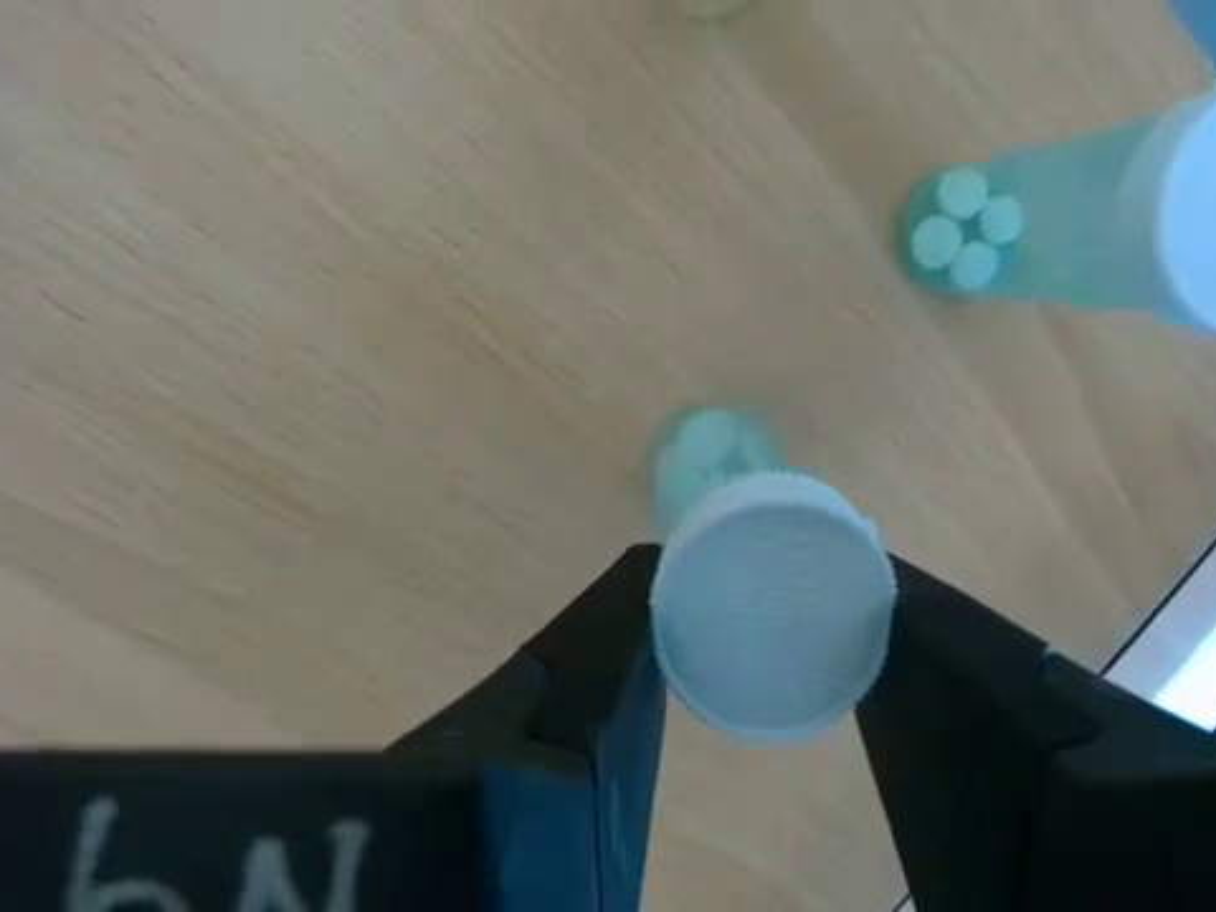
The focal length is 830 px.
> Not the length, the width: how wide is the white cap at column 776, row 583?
2.5cm
